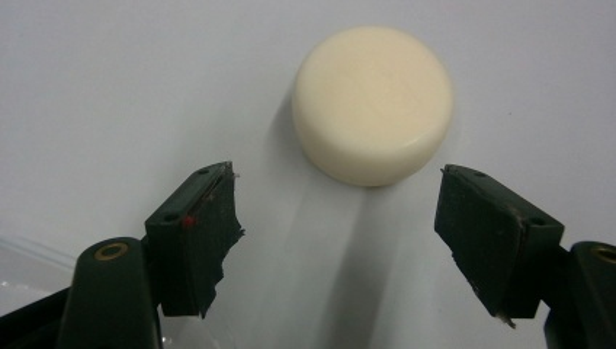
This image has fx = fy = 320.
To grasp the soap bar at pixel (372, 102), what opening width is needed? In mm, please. My estimate is 61mm.
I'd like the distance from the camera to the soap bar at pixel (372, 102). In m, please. Approximately 0.119m.
